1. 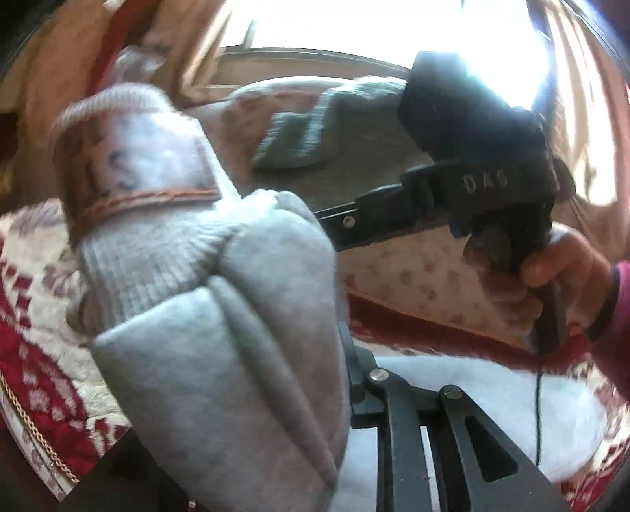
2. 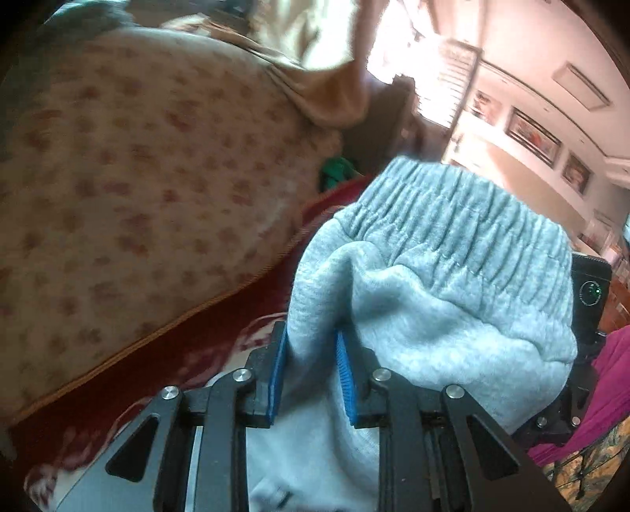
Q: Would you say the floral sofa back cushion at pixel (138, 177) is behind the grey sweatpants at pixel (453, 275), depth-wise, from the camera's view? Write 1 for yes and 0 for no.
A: 1
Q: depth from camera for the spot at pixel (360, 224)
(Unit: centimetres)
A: 11.9 centimeters
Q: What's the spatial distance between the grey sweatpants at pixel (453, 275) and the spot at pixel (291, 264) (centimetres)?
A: 48.3 centimeters
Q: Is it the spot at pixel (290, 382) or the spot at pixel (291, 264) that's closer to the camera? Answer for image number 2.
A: The spot at pixel (290, 382)
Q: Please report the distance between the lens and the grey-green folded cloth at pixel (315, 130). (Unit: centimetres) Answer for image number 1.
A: 43.4 centimeters
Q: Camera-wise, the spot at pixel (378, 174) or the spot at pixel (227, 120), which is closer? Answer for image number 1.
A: The spot at pixel (378, 174)
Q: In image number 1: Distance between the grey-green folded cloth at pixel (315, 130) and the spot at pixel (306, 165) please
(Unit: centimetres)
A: 7.6 centimeters
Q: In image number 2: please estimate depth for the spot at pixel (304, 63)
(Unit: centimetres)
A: 44.2 centimeters
